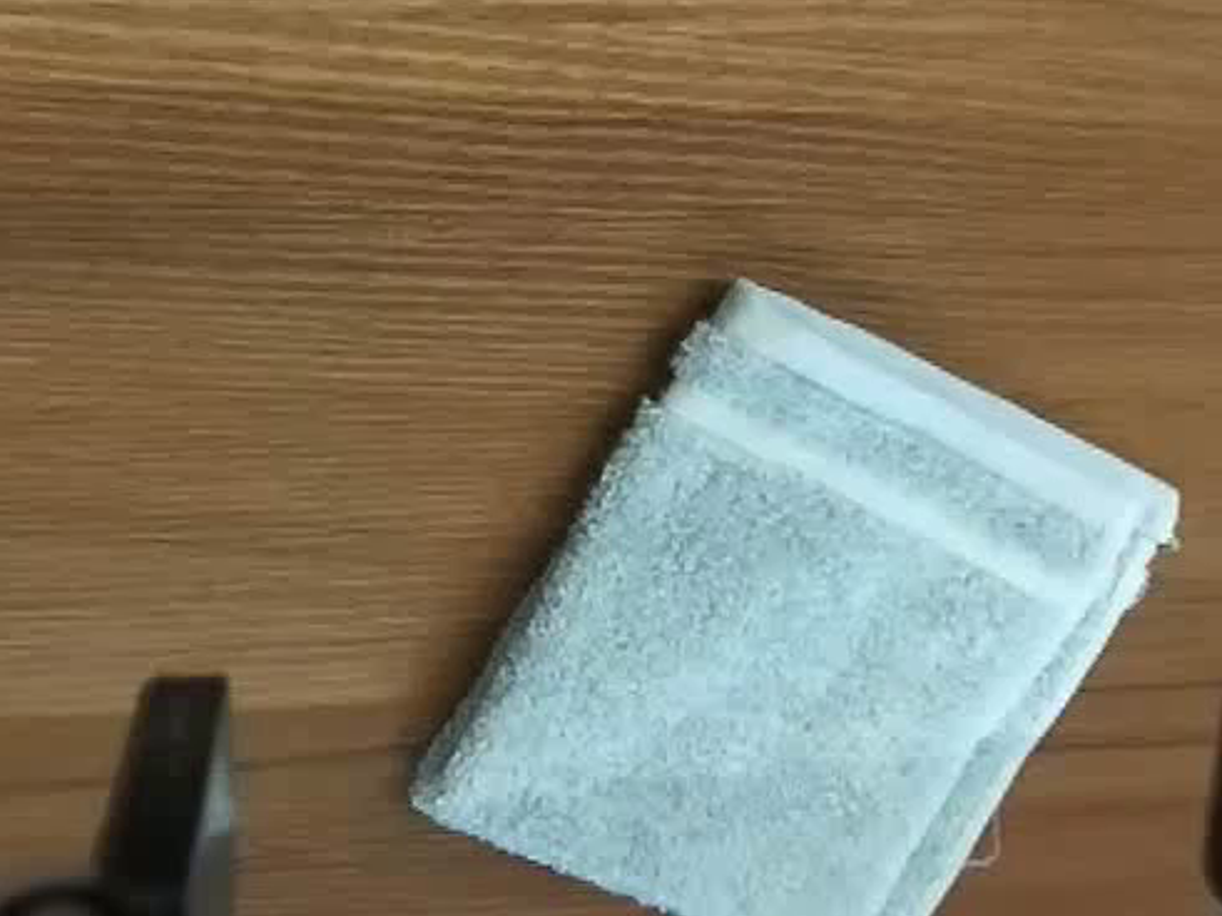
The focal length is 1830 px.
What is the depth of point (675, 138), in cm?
47.3
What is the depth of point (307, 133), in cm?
45.3
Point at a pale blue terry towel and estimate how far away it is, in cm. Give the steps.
Position in the image: (842, 578)
Edges: (641, 900), (962, 384)
Apparent span = √((962 − 641)² + (900 − 384)²) = 608 px
Physical span ≈ 18.5 cm
Depth = focal length × physical span ÷ apparent span = 1830 × 18.5 ÷ 608 = 55.7 cm
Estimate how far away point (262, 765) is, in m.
0.53
